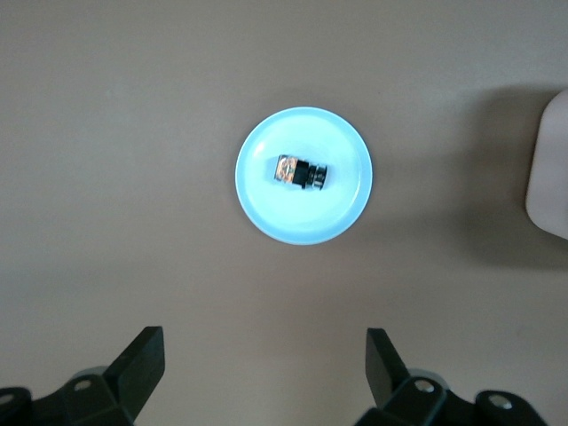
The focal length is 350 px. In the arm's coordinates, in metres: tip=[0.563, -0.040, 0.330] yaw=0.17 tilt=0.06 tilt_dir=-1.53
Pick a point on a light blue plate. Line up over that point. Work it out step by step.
Light blue plate: pixel (295, 215)
Going straight down, the gripper lands at: (281, 225)
Offset right in the picture ≈ 0.019 m
Offset up in the picture ≈ 0.015 m
Picture right, in the arm's axes = (cos(yaw), sin(yaw)) = (cos(0.17), sin(0.17)) = (0.986, 0.169)
Picture up, in the arm's axes = (-sin(yaw), cos(yaw)) = (-0.169, 0.986)
Move = offset right · picture right + offset up · picture up = 0.019 · (0.986, 0.169) + 0.015 · (-0.169, 0.986) = (0.016, 0.018) m
New position = tip + move = (0.563, -0.040) + (0.016, 0.018) = (0.579, -0.022) m
Distance to move = √(0.016² + 0.018²) = 0.024 m
Already lined up (within 0.02 m)? 0.024 ≥ 0.02, so no
